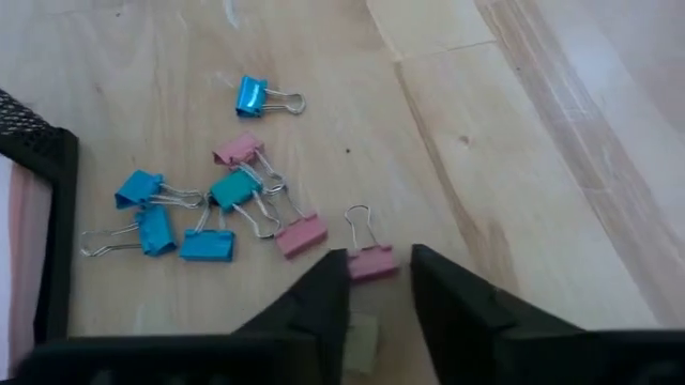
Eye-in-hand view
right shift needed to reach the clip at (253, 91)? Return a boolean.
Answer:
False
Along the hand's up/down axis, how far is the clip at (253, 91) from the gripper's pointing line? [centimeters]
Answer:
Up 4.8 centimeters
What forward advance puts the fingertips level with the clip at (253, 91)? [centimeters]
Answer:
Approximately 3.8 centimeters
